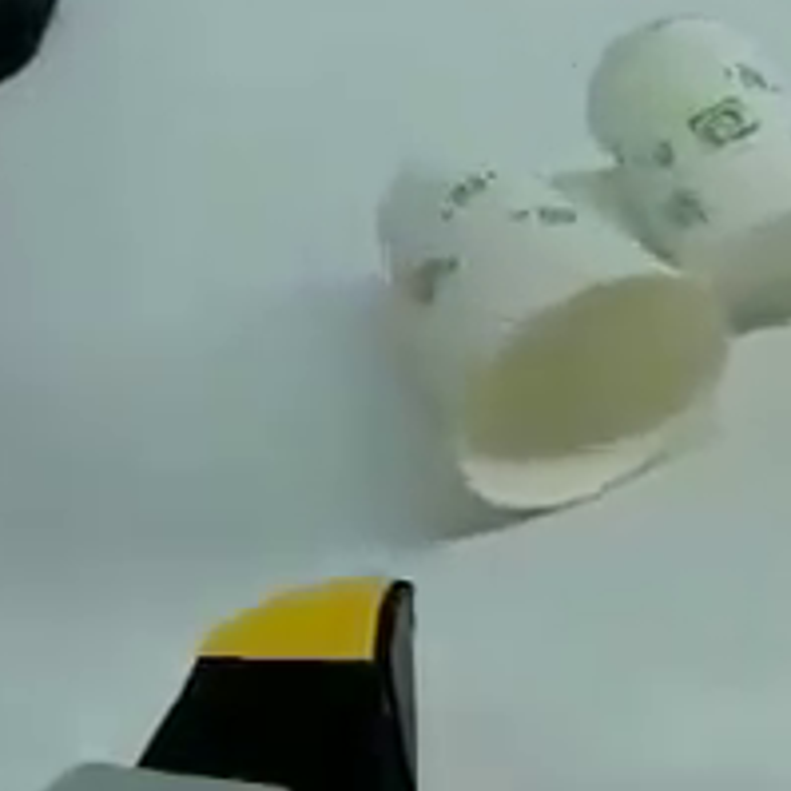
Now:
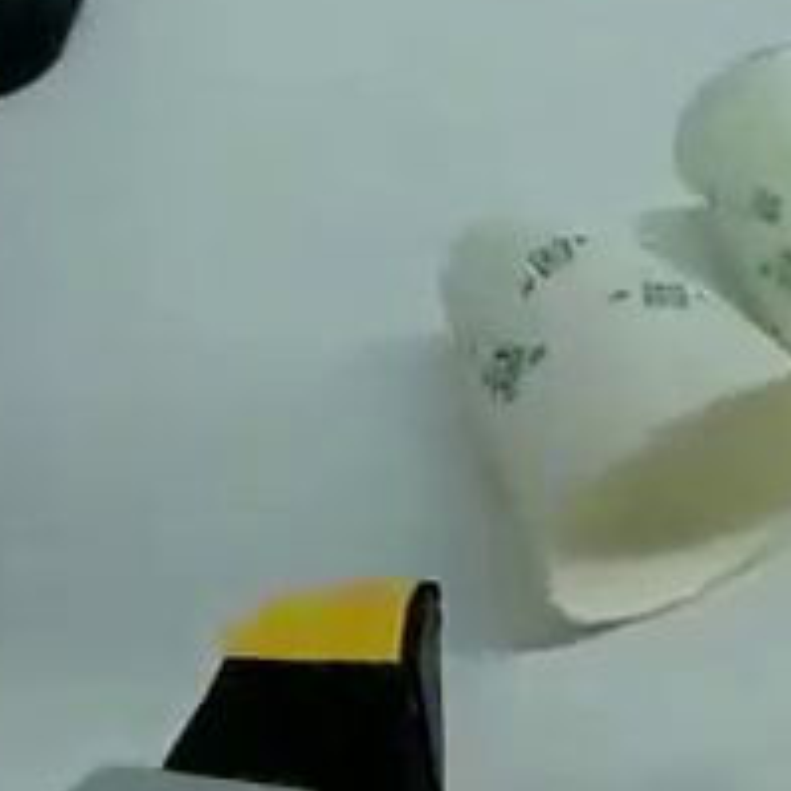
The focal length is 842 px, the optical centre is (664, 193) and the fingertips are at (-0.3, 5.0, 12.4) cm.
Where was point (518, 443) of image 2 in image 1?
[434, 339]
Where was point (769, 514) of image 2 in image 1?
[663, 418]
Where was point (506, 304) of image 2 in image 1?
[428, 228]
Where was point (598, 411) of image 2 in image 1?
[497, 302]
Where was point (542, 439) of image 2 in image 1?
[457, 343]
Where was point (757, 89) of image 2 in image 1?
[654, 54]
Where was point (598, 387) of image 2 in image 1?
[503, 295]
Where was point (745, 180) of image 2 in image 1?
[644, 134]
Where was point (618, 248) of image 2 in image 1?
[524, 185]
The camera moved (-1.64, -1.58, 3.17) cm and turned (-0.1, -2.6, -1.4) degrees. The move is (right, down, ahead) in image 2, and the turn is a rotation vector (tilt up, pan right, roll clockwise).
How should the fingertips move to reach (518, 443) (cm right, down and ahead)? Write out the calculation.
Match in image 1: (434, 339)
Lens distortion: small
Corrected for the turn = (434, 339) rotated by (0.1, 2.6, 1.4) degrees = (471, 331)
Parallax in y = 331 - 443 = -112 px
Pixels from centre = 331 - 193 = 138 px
Depth = (focal length * move down - pixels from centre * move ahead) / parallax = (842 * (-1.58) - 138 * 3.17) / (-112) = (-1330.36 - 437.46) / (-112) = -1767.82 / (-112) = 15.8 cm
Right of the camera ~ -2.8 cm
Down from the camera ~ 4.9 cm
Offset = (right, down, depth) - fingertips = (-2.8, 4.9, 15.8) - (-0.3, 5.0, 12.4) = (-2.5, -0.1, 3.4) cm
Between the fingers? no
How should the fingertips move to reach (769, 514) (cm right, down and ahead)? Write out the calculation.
Match in image 1: (663, 418)
Lens distortion: too large to triangulate
Depth ~ 18.3 cm
Right of the camera ~ 2.4 cm
Down from the camera ~ 7.4 cm
Offset = (right, down, depth) - fingertips = (2.4, 7.4, 18.3) - (-0.3, 5.0, 12.4) = (2.7, 2.4, 5.9) cm
Between the fingers? no
